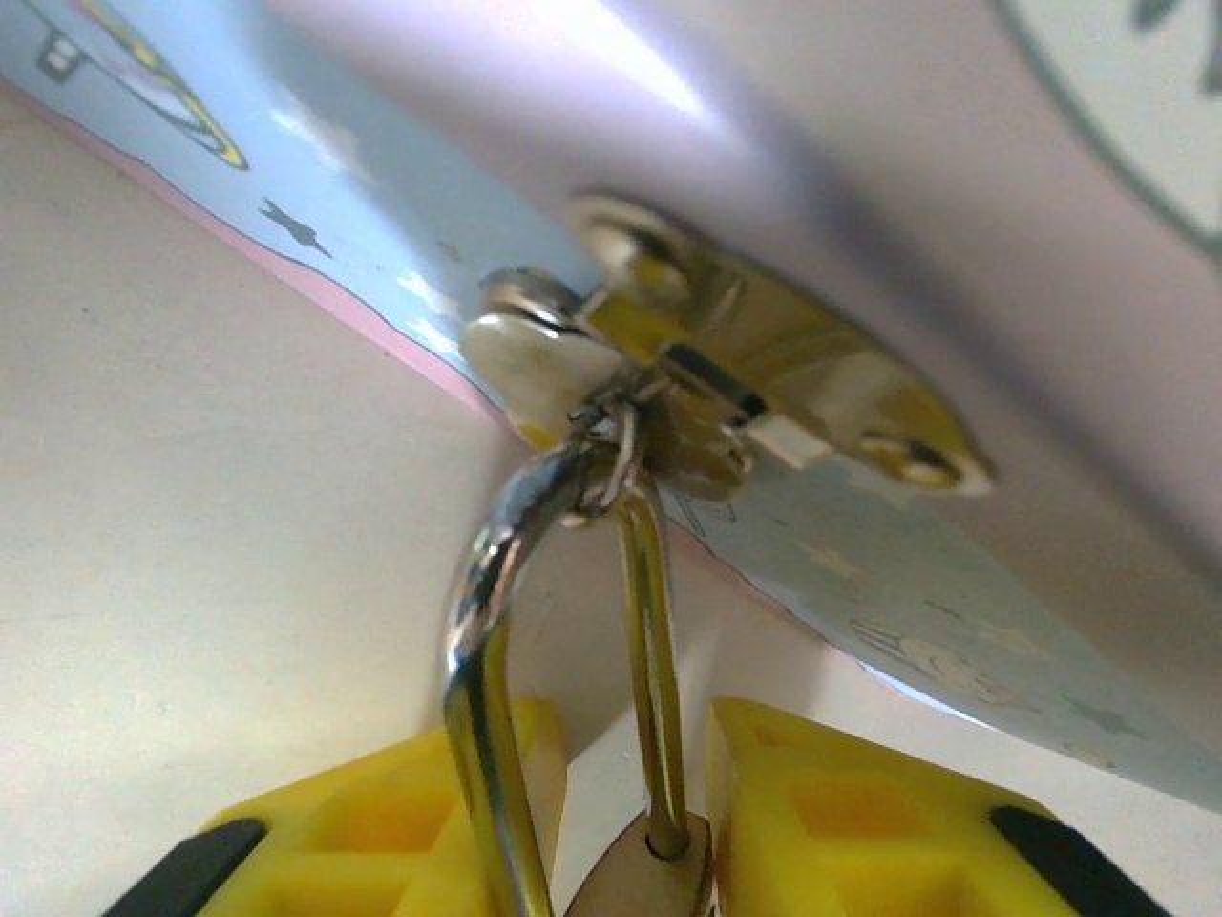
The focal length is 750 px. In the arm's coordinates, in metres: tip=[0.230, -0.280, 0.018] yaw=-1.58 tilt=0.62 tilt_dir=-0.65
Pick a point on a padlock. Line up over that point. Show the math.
Padlock: at (648, 864)
Where the gripper would land: (624, 736)
Error right in the picture ≈ -0.004 m
Error up in the picture ≈ -0.008 m
Picture right, in the arm's axes = (cos(yaw), sin(yaw)) = (cos(-1.58), sin(-1.58)) = (-0.009, -1.000)
Picture up, in the arm's axes = (-sin(yaw), cos(yaw)) = (1.000, -0.009)
Move = error right × picture right + error up × picture up = -0.004 × (-0.009, -1.000) + (-0.008) × (1.000, -0.009) = (-0.008, 0.004) m
Goal = tip + move = (0.230, -0.280) + (-0.008, 0.004) = (0.222, -0.276) m
Distance to move = √((-0.008)² + 0.004²) = 0.009 m
Lined up before moving (within 0.02 m)? 0.009 < 0.02, so yes
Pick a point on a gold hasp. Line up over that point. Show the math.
Gold hasp: at (766, 381)
Where the gripper would land: (624, 736)
Error right in the picture ≈ -0.008 m (as if seen from straight overhead; perspective puts the point's pixel right of the landing spot)
Error up in the picture ≈ 0.038 m
Picture right, in the arm's axes = (cos(yaw), sin(yaw)) = (cos(-1.58), sin(-1.58)) = (-0.009, -1.000)
Picture up, in the arm's axes = (-sin(yaw), cos(yaw)) = (1.000, -0.009)
Move = error right × picture right + error up × picture up = -0.008 × (-0.009, -1.000) + 0.038 × (1.000, -0.009) = (0.038, 0.008) m
Goal = tip + move = (0.230, -0.280) + (0.038, 0.008) = (0.268, -0.272) m
Distance to move = √(0.038² + 0.008²) = 0.039 m
Lined up before moving (within 0.02 m)? 0.039 ≥ 0.02, so no
